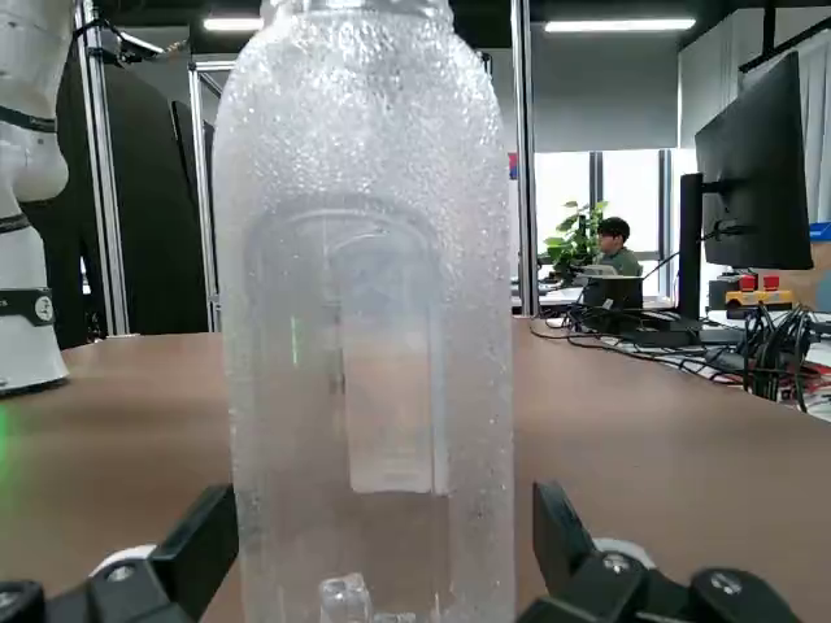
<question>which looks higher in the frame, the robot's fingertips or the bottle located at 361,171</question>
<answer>the bottle located at 361,171</answer>
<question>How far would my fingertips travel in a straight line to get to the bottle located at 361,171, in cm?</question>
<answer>roughly 9.5 cm</answer>
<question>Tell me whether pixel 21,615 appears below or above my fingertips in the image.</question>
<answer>below</answer>
